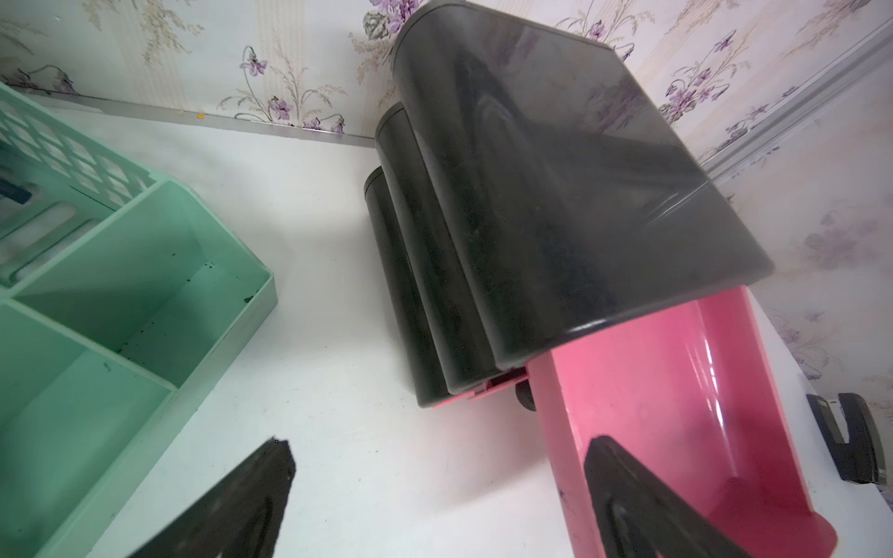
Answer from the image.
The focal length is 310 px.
The lateral move that lines the hand up with the mint-green file organizer at (96, 314) is 191 mm to the left.
The z-distance from the camera to the mint-green file organizer at (96, 314) is 173 mm.
